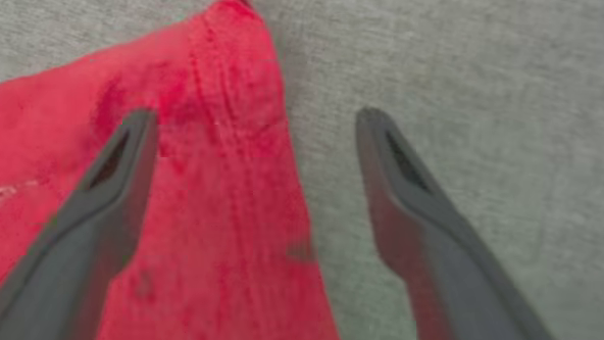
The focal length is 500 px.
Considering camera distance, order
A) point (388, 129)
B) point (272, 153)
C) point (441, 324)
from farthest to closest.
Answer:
point (272, 153) → point (388, 129) → point (441, 324)

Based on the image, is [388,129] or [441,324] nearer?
[441,324]

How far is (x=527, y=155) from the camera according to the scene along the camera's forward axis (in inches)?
5.04

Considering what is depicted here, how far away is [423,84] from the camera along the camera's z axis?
0.13m

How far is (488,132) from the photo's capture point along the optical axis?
0.13 meters

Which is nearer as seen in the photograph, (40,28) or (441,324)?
(441,324)

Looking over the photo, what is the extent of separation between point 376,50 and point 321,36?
1.4 cm

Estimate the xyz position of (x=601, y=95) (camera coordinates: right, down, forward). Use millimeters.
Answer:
(74, -19, 129)

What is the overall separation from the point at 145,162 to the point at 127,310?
45 mm

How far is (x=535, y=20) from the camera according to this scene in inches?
5.06

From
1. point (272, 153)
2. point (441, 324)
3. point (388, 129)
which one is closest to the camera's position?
point (441, 324)

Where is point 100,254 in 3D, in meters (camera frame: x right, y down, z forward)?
(-0.030, 0.013, 0.074)

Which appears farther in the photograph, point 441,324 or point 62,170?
point 62,170

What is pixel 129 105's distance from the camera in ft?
0.39

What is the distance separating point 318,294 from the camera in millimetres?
125

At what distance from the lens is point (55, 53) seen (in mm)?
122

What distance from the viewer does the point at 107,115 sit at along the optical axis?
0.12 meters

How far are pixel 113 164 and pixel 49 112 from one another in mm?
46

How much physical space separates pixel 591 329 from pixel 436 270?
7.7cm

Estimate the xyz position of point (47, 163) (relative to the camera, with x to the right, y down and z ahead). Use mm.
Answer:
(-63, -1, 119)

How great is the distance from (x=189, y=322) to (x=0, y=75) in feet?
0.26

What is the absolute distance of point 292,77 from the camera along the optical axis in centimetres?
12.4

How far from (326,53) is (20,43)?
81 millimetres
